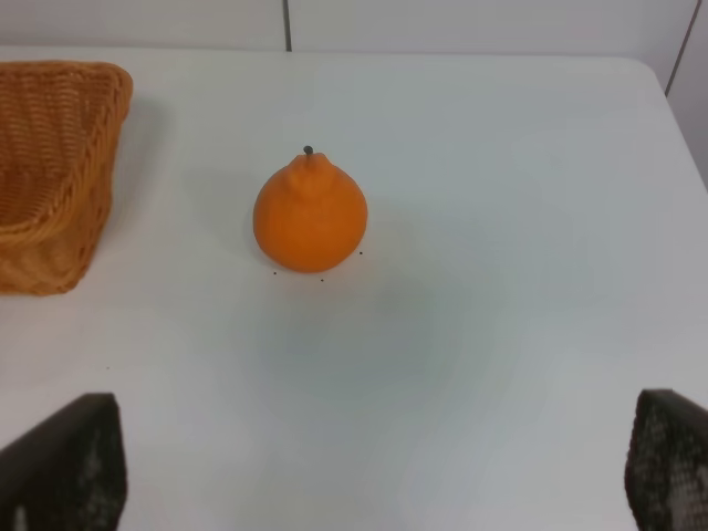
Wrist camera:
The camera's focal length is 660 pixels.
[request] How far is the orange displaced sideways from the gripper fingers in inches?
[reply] Left by 1.2in.
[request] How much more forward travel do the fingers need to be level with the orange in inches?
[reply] 13.0in.
